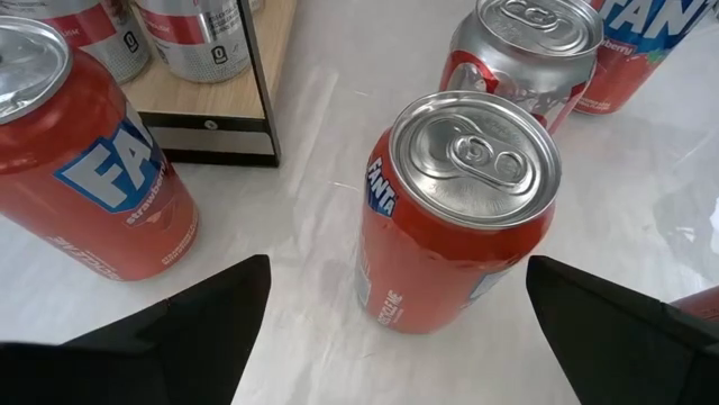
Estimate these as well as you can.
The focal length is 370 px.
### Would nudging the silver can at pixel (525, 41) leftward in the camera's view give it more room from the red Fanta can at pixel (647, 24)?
yes

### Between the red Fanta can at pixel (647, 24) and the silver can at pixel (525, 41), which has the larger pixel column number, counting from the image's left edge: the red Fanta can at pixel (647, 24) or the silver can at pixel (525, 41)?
the red Fanta can

